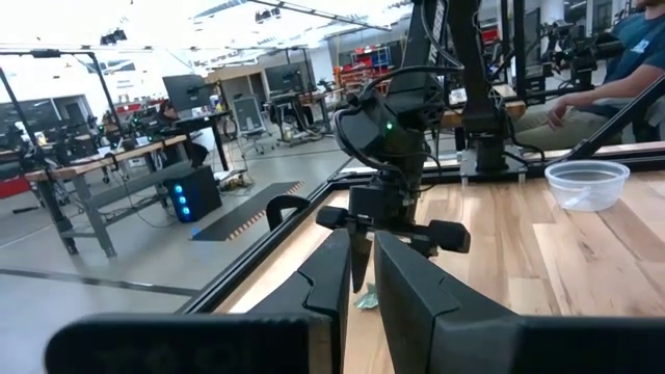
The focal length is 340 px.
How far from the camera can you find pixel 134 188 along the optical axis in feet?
10.992

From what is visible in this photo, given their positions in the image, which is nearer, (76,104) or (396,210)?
(396,210)

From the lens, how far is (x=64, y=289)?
2.622 meters

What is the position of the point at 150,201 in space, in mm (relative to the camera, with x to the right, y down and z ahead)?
(-2081, 129, 3774)

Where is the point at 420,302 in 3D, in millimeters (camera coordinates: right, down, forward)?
(17, 22, 65)

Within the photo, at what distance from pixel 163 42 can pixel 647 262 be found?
613.5cm

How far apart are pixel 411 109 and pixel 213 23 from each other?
6024 mm

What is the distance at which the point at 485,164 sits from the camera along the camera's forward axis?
705 millimetres

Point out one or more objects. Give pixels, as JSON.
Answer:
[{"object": "person", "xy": [627, 55]}]

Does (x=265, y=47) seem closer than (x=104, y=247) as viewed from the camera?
No

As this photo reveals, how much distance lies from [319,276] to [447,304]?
0.027 meters

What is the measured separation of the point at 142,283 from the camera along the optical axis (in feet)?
8.099

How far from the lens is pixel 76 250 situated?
3.327 m

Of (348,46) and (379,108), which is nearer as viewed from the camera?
(379,108)

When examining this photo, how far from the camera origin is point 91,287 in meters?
2.574

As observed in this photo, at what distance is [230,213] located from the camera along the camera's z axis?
358.0 centimetres

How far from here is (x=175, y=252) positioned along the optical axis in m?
2.882

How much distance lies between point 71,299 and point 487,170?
2968 millimetres
